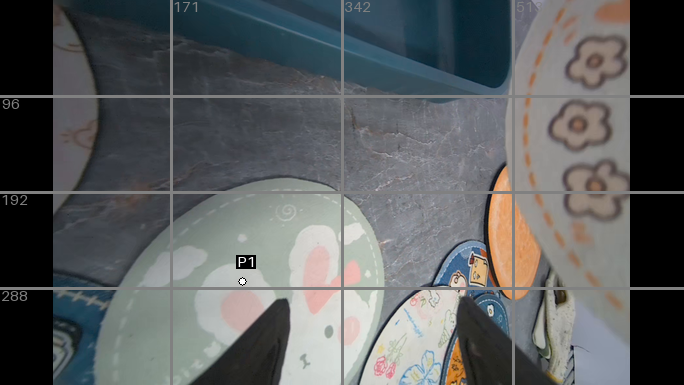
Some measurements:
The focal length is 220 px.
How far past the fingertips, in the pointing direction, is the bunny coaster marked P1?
4.1 centimetres.
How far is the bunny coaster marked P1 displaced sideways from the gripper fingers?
Best guess: 8.3 centimetres to the left.
